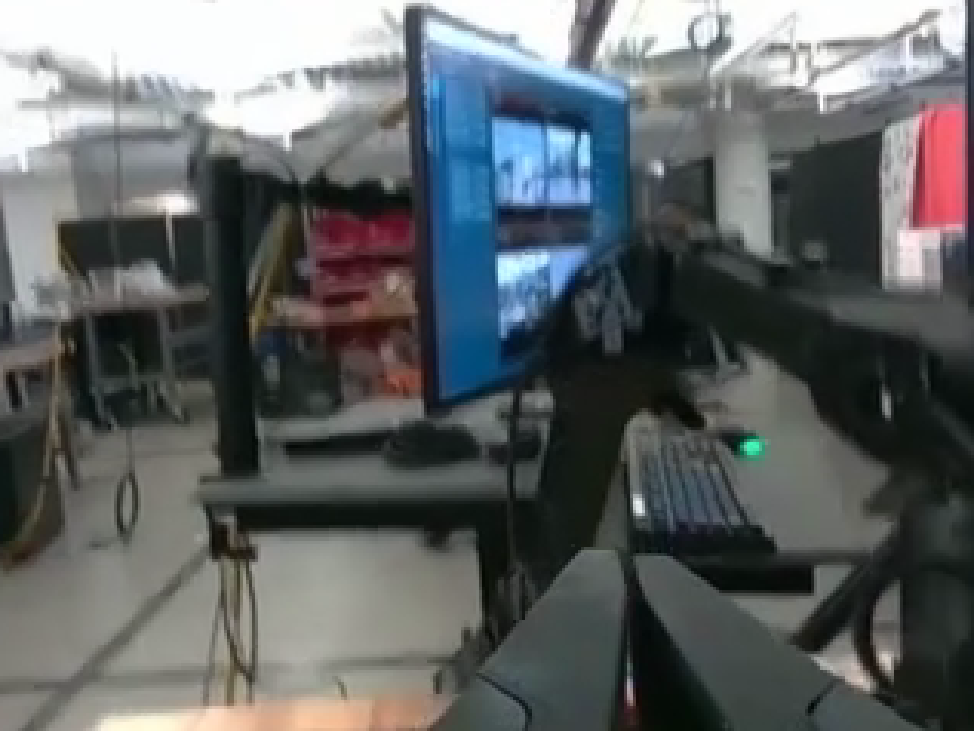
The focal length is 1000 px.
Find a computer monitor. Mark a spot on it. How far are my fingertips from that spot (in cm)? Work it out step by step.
Where the fingertips would meet: pixel (626, 594), depth ≈ 11.0 cm
Computer monitor: pixel (520, 136), depth ≈ 120.7 cm
Forward = object depth − fingertip depth = 120.7 − 11.0 = 109.7 cm
Right of the fingertips ≈ -2.6 cm
Down from the fingertips ≈ -36.3 cm
Straight-line distance = √(forward² + right² + down²) = √(109.7² + (-2.6)² + (-36.3)²) = 115.6 cm
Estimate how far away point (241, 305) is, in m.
1.198
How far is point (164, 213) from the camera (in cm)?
519.3
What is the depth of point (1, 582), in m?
3.802
